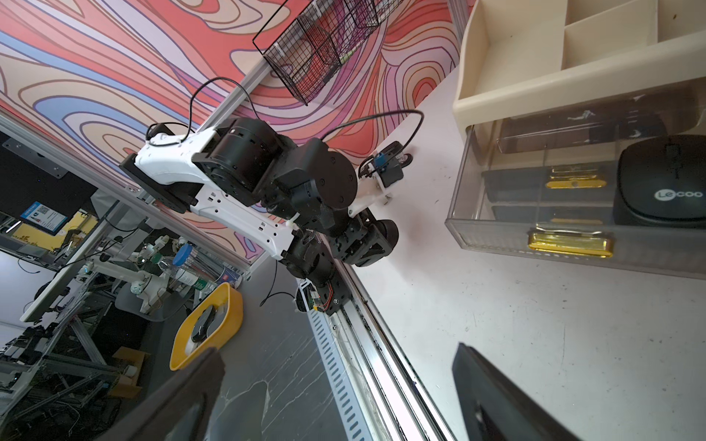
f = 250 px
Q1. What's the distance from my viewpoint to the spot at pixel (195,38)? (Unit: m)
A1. 0.565 metres

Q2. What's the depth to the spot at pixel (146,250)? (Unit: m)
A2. 0.826 metres

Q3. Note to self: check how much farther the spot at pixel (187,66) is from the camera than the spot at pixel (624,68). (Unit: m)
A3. 0.380 metres

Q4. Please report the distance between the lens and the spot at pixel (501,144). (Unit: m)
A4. 0.329 metres

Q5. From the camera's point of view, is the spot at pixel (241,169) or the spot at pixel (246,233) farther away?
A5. The spot at pixel (246,233)

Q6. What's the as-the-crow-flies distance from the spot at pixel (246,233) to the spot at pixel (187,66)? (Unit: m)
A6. 0.413 metres

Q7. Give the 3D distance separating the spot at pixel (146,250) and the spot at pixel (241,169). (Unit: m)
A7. 0.797 metres

